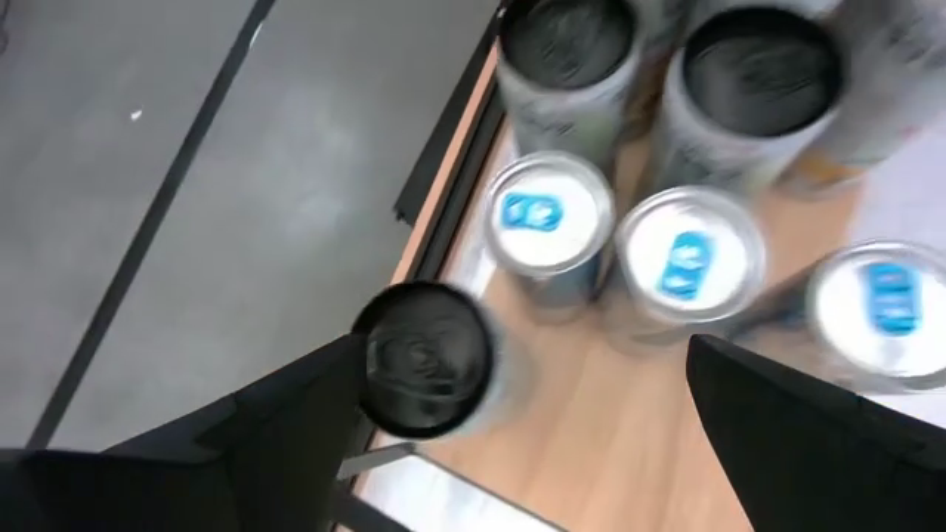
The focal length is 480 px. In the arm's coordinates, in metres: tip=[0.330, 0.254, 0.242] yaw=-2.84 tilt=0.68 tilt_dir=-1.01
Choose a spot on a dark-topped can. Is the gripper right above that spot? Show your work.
Dark-topped can: at (426, 359)
Spot straight below the gripper: (561, 394)
Gap right in the picture ~ -0.038 m
Gap up in the picture ~ 0.005 m
Picture right, in the arm's axes = (cos(yaw), sin(yaw)) = (cos(-2.84), sin(-2.84)) = (-0.955, -0.297)
Picture up, in the arm's axes = (-sin(yaw), cos(yaw)) = (0.297, -0.955)
Move = gap right * picture right + gap up * picture up = -0.038 * (-0.955, -0.297) + 0.005 * (0.297, -0.955) = (0.038, 0.007) m
New position = tip + move = (0.330, 0.254) + (0.038, 0.007) = (0.368, 0.261) m
Distance to move = sqrt(0.038**2 + 0.007**2) = 0.039 m
Lined up (within 0.02 m)? 0.039 >= 0.02, so no
